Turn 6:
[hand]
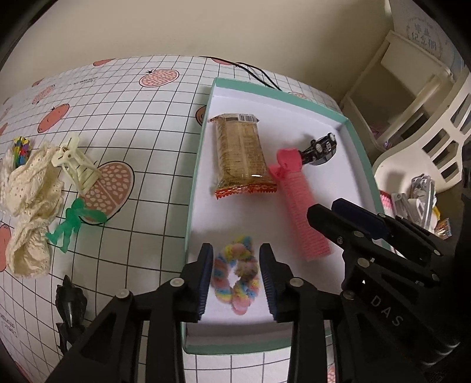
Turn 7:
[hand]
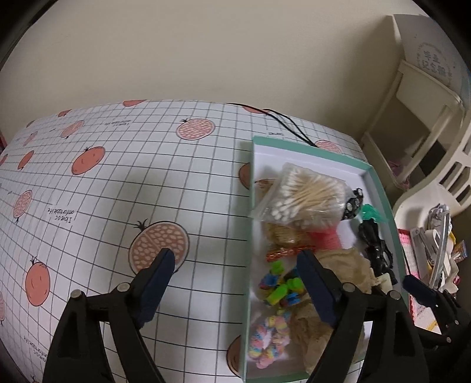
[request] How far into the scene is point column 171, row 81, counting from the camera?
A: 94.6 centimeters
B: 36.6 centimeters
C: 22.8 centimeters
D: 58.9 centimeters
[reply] B
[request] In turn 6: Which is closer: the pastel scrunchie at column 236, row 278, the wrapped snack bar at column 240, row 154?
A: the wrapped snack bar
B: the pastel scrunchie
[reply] B
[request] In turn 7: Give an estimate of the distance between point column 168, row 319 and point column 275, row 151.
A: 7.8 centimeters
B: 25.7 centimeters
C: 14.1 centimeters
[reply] B
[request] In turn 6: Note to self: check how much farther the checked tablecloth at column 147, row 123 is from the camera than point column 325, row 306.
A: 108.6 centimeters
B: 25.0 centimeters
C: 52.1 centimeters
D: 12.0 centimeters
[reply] D
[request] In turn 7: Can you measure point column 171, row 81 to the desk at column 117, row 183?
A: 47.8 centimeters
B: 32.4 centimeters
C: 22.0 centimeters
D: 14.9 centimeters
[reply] B
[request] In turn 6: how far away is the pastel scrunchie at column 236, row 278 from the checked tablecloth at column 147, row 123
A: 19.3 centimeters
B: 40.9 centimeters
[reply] A
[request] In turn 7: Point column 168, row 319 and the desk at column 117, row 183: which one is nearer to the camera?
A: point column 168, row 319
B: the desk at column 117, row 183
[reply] A
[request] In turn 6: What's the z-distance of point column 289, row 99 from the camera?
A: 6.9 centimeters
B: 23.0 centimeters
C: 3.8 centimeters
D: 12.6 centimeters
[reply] B
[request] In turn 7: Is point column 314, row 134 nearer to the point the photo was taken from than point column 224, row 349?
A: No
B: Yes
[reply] A
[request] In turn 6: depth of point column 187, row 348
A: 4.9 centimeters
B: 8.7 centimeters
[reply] B
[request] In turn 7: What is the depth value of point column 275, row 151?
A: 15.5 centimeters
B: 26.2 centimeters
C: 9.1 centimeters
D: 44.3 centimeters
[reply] B
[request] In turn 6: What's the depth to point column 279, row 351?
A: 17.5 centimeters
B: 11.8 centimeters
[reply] B
